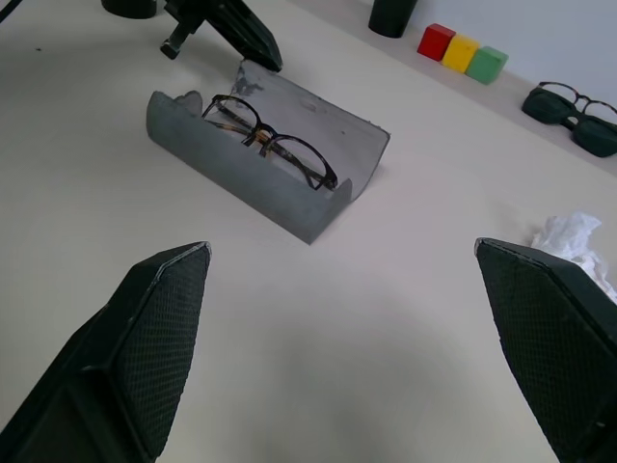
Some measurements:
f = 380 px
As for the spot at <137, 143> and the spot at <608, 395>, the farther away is the spot at <137, 143>.
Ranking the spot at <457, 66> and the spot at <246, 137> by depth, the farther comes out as the spot at <457, 66>.
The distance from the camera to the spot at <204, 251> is 4 in.
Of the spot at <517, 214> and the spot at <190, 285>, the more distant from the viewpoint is the spot at <517, 214>.
